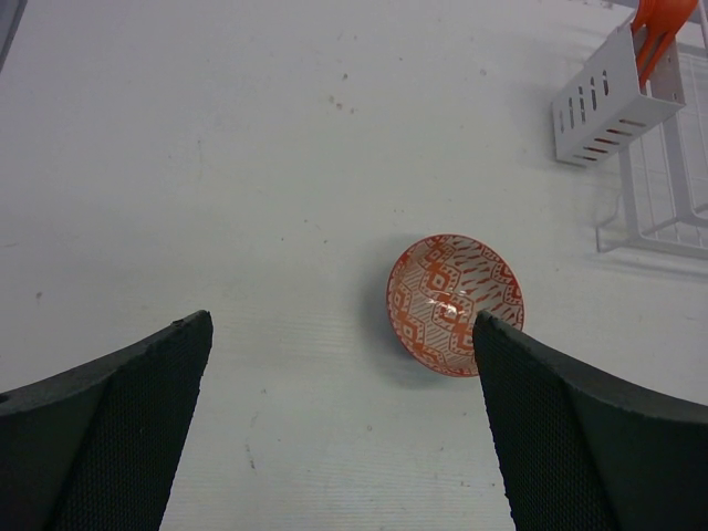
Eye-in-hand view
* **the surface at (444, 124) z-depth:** 0.46 meters.
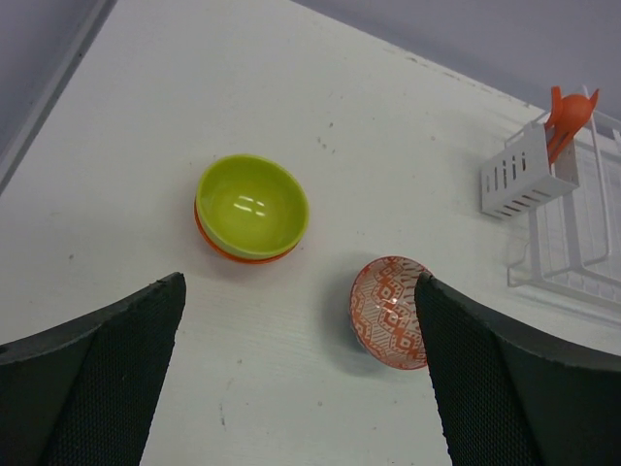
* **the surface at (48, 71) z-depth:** 0.43 meters.
